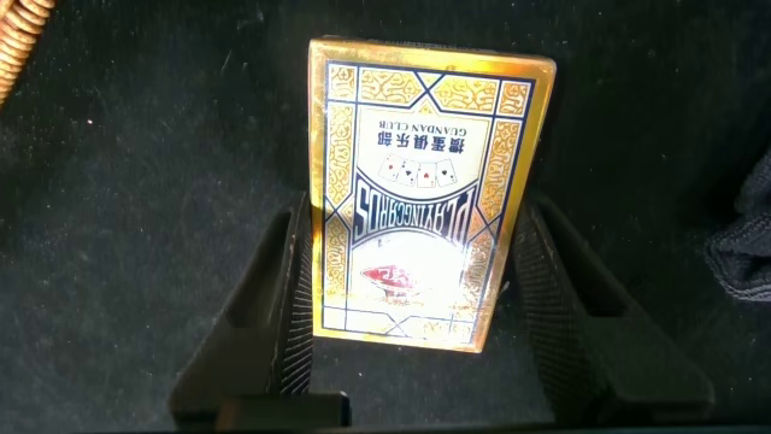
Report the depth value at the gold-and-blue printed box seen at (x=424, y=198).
Around 112 mm
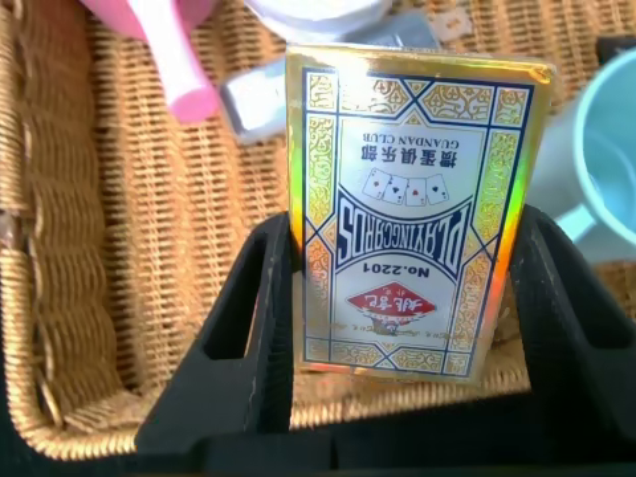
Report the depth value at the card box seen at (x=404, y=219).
Around 106 mm
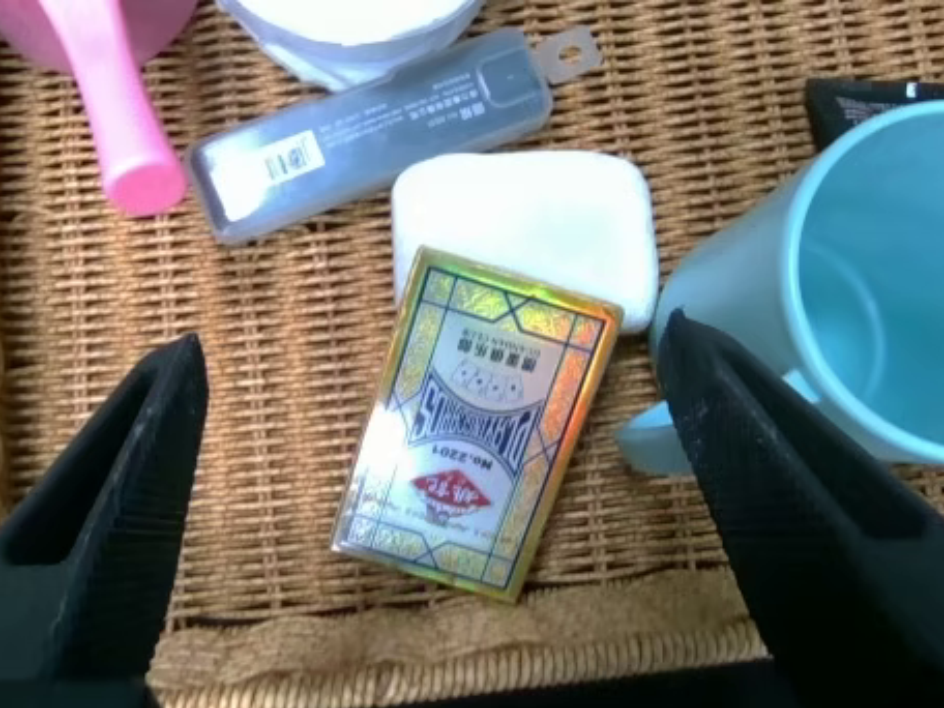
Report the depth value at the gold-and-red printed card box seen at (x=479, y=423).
Around 211 mm
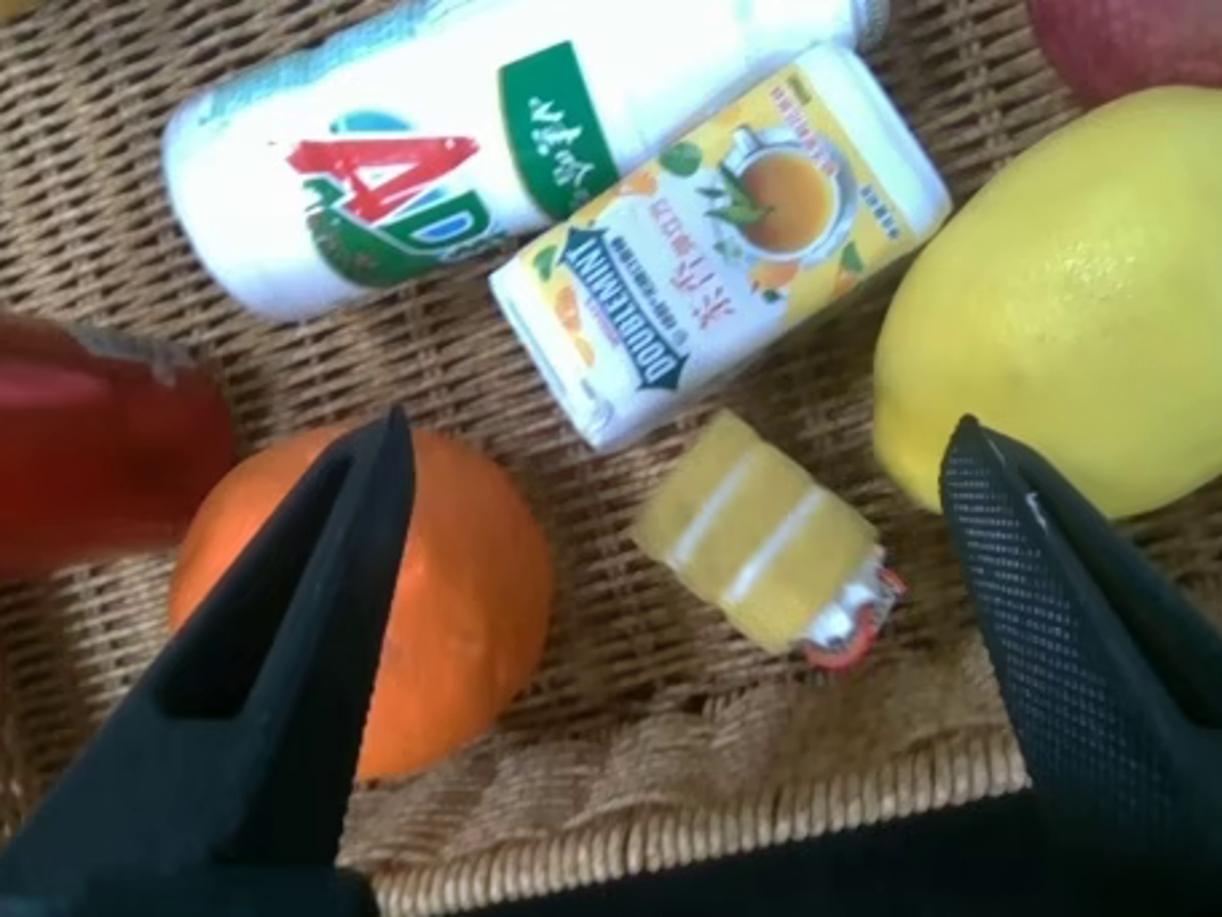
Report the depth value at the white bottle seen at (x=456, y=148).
Around 167 mm
